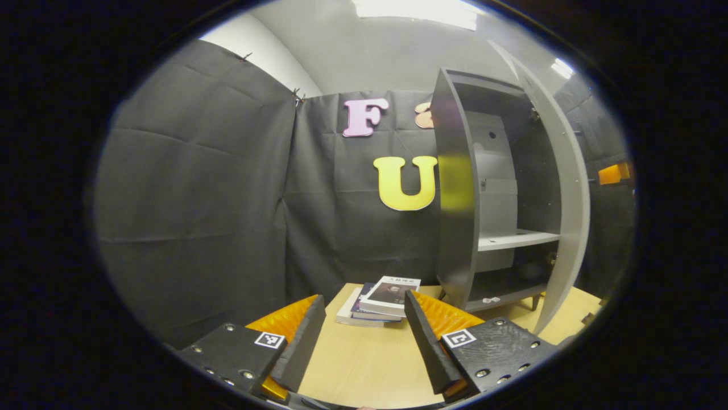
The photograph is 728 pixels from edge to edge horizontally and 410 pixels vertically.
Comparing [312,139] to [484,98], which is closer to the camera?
[484,98]

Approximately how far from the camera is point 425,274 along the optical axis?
903 mm

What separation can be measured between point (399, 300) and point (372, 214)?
53.4 centimetres

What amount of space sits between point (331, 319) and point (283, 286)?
1.505 feet

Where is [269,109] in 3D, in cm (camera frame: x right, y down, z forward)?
(-53.9, -63.6, 80.0)

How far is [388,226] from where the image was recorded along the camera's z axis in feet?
3.084

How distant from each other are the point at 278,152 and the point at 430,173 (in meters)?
0.855

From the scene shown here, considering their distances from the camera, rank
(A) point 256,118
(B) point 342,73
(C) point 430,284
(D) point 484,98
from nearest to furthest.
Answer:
1. (D) point 484,98
2. (A) point 256,118
3. (C) point 430,284
4. (B) point 342,73

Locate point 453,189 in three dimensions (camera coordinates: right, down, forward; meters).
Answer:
(0.306, -0.064, 0.559)

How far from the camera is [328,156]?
1011mm

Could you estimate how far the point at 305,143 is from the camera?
3.283 ft

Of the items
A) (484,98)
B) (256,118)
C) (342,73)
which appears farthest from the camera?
(342,73)

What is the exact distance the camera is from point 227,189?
1.934 feet

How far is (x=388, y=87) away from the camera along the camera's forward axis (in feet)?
6.833

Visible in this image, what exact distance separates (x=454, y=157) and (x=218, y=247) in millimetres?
930

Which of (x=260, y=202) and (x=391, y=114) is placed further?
(x=391, y=114)

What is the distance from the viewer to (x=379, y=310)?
0.498 metres

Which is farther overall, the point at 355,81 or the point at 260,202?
the point at 355,81

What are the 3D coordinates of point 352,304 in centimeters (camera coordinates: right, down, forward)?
(-4.2, 43.2, 61.3)

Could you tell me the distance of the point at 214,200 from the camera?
52.3 centimetres

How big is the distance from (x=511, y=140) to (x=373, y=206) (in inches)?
33.02

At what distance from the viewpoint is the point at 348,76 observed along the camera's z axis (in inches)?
73.25

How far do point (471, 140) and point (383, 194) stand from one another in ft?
1.962
